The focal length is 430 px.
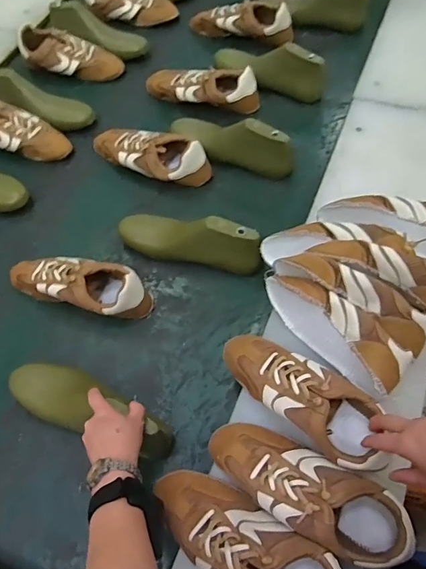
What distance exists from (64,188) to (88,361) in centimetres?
40.6

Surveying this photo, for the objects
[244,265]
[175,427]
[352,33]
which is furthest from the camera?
[352,33]

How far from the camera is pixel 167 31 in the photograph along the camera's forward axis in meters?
1.214

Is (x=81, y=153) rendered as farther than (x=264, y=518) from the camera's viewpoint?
Yes

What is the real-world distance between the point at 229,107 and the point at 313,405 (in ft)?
2.377

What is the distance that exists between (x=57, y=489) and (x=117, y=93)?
902 mm

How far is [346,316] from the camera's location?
576 millimetres

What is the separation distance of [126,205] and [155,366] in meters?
0.359

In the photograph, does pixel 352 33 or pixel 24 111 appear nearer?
pixel 24 111

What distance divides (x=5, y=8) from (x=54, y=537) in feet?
4.208

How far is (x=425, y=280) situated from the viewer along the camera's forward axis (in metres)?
0.565

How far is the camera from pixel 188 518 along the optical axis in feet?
1.581

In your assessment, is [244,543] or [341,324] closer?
[244,543]

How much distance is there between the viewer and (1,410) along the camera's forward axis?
2.166 ft

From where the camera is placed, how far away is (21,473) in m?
0.601

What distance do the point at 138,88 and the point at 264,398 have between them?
841 mm

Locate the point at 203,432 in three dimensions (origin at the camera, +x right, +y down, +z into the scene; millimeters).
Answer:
(-14, 223, 626)

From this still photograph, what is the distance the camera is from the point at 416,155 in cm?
80.7

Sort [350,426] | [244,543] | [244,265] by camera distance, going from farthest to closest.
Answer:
[244,265], [350,426], [244,543]

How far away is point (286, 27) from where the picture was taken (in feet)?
3.601

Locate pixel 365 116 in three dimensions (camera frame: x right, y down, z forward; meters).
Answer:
(0.306, -0.332, 0.898)

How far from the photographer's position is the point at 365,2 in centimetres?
108.5

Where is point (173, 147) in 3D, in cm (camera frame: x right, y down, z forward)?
(-8.0, -27.2, 89.1)
